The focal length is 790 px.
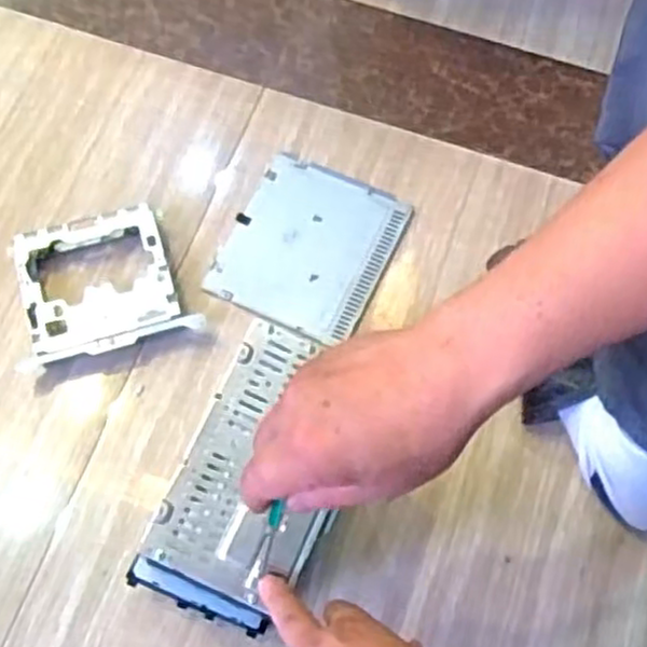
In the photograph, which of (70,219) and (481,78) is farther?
(481,78)

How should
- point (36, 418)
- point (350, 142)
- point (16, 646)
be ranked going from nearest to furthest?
point (16, 646), point (36, 418), point (350, 142)

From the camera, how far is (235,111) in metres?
0.876

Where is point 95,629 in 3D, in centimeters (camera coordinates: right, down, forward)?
(-19.6, 26.3, 66.2)

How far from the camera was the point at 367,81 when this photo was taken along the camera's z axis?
35.62 inches

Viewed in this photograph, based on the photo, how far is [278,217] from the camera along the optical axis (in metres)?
0.828

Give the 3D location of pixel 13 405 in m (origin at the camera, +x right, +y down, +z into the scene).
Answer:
(-0.292, 0.078, 0.737)

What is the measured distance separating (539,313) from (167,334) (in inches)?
19.40

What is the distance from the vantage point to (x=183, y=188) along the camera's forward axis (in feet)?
2.755

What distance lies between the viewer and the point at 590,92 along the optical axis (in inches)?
35.83

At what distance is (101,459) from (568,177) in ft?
1.857

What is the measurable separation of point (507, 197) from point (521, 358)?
1.790 ft

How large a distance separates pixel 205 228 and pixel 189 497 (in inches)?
14.93

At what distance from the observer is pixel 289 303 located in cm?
78.7

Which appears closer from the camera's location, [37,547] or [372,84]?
[37,547]

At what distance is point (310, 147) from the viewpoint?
864mm

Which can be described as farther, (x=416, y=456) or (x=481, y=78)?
(x=481, y=78)

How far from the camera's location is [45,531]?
2.283 ft

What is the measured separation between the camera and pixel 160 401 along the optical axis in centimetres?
74.1

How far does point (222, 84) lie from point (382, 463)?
645 mm

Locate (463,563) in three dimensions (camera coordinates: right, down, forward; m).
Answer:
(0.124, 0.213, 0.690)

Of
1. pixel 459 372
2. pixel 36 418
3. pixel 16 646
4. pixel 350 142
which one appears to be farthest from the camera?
pixel 350 142

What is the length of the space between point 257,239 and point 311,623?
463mm
